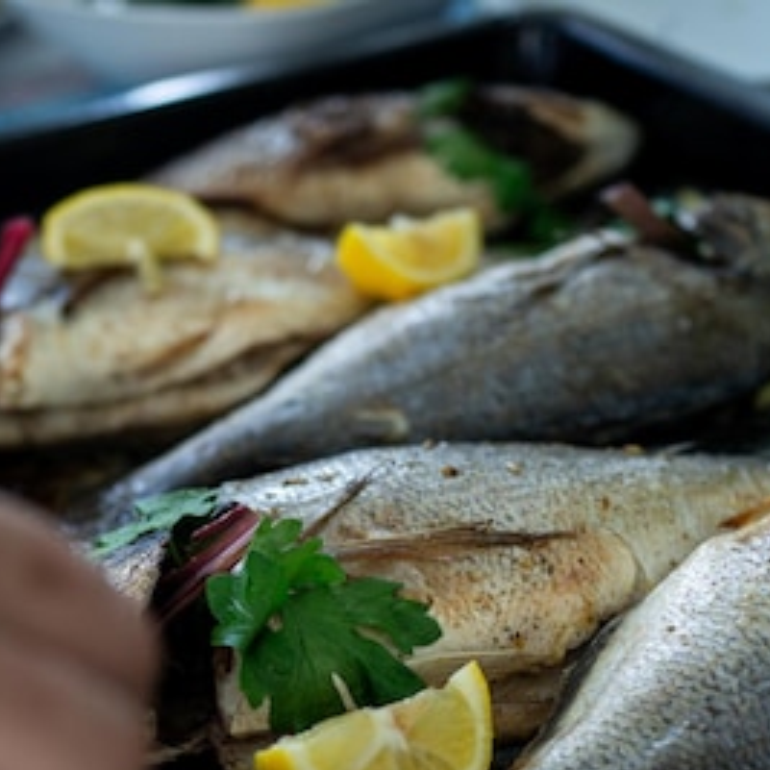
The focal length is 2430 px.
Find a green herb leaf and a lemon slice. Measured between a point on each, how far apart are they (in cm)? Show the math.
Green herb leaf: pixel (315, 630), depth ≈ 59.9 cm
Lemon slice: pixel (387, 765), depth ≈ 57.1 cm
Difference in the image plane ≈ 3.6 cm
Depth difference = 59.9 − 57.1 = 2.8 cm
Total distance = √(difference in the image plane² + depth difference²) = √(3.6² + 2.8²) = 4.6 cm
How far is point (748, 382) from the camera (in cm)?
76.5
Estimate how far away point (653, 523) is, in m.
0.65
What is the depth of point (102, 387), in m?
0.79
